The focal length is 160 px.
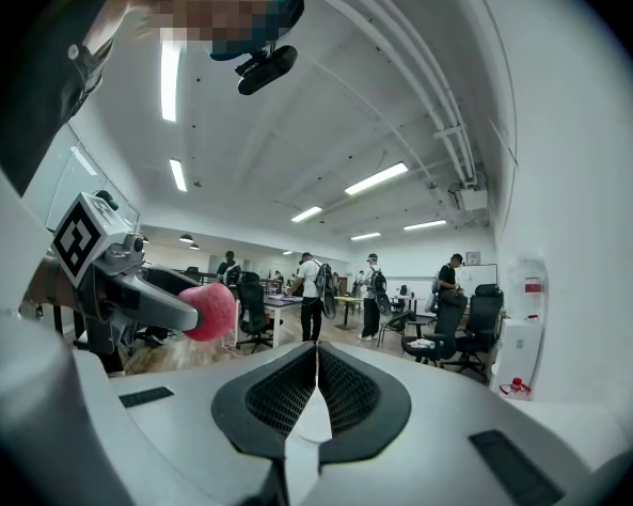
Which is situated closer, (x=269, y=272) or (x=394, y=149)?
(x=394, y=149)

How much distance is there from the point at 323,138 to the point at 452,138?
220.0 cm

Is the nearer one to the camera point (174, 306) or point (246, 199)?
point (174, 306)

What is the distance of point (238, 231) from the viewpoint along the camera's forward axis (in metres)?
4.653

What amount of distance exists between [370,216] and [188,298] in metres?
5.335

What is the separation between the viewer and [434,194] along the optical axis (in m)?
3.378

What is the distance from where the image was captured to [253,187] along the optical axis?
171.83 inches

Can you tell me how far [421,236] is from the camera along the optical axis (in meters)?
4.851

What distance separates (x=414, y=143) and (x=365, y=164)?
3.508 ft

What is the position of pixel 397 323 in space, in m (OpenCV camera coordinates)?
(1.377, 1.202, 2.408)

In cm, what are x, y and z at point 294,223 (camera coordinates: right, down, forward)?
(-76.4, -100.1, 543.1)

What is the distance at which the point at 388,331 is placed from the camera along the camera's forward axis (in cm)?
336.1

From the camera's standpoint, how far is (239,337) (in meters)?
2.267

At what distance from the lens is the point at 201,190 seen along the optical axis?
13.767ft

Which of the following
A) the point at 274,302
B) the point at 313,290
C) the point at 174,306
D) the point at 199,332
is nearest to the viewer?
the point at 174,306

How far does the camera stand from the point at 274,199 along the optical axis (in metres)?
4.897

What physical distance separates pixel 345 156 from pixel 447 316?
3216 millimetres

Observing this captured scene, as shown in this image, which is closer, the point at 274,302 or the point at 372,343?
the point at 274,302

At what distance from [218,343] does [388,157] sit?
439.5 centimetres

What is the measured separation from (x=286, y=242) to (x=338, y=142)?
3.388 m

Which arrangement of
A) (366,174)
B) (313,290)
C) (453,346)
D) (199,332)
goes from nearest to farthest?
1. (199,332)
2. (453,346)
3. (313,290)
4. (366,174)

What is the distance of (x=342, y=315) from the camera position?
4713 mm

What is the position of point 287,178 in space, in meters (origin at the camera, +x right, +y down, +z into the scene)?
(-0.739, -1.894, 3.911)
